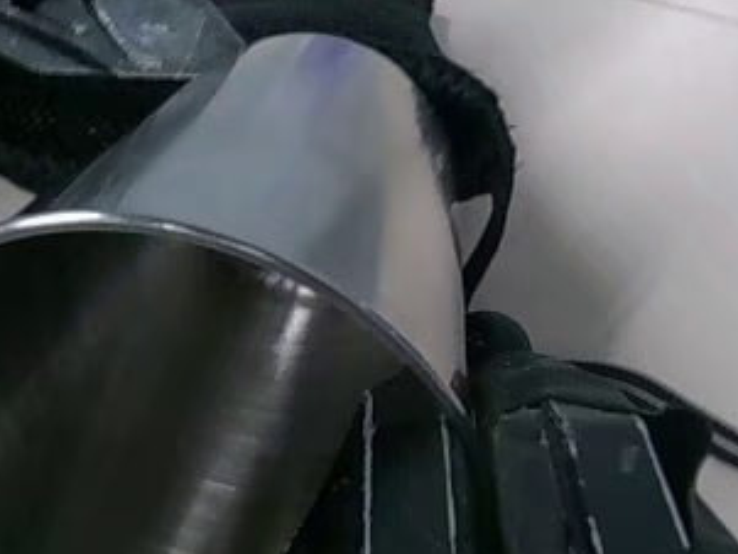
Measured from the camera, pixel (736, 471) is 0.155 m away.
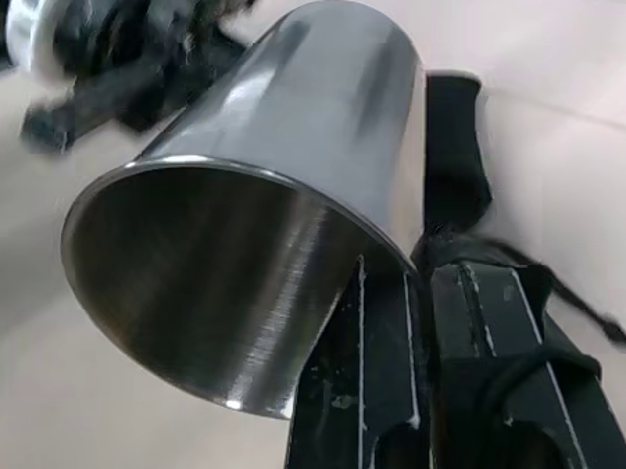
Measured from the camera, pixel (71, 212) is 0.083 m away.
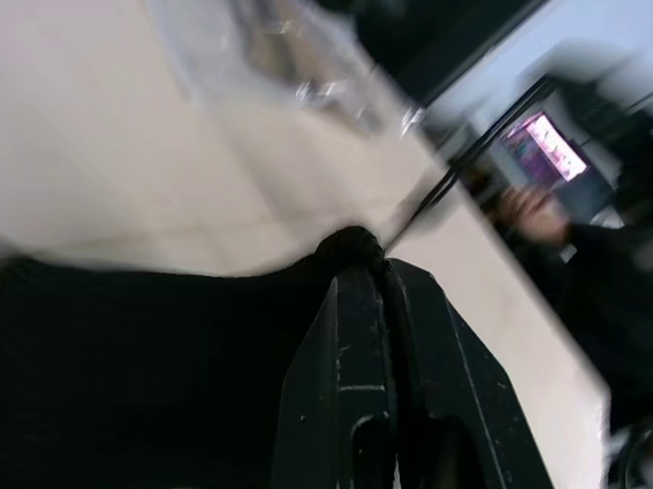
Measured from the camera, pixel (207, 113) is 0.370 m away.
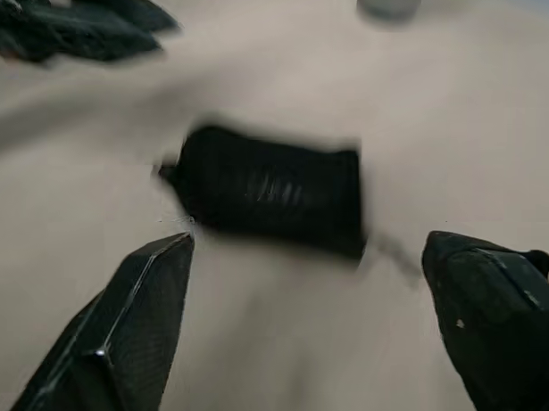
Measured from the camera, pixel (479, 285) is 0.070 m away.
